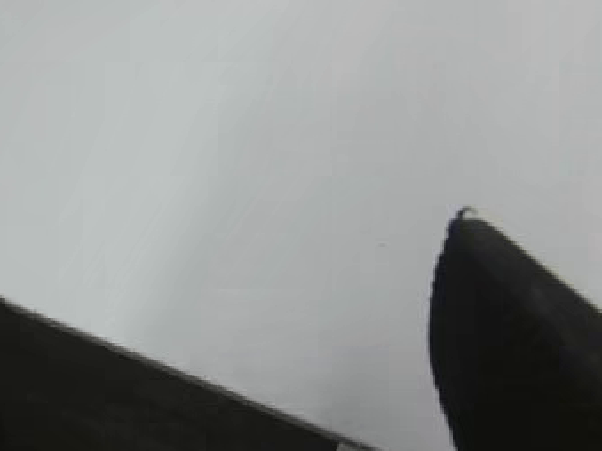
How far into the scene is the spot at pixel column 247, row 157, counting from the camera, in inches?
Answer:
roughly 12.2 inches
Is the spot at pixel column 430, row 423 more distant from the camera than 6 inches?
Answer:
yes
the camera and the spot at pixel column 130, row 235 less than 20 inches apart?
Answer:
yes
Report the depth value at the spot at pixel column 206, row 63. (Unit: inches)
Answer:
roughly 12.5 inches
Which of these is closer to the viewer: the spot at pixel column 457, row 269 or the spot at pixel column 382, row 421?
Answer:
the spot at pixel column 457, row 269
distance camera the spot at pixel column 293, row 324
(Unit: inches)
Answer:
roughly 11.7 inches
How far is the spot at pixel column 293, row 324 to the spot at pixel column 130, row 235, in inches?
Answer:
roughly 2.5 inches
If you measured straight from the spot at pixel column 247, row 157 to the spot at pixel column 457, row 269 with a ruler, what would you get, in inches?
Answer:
roughly 8.0 inches
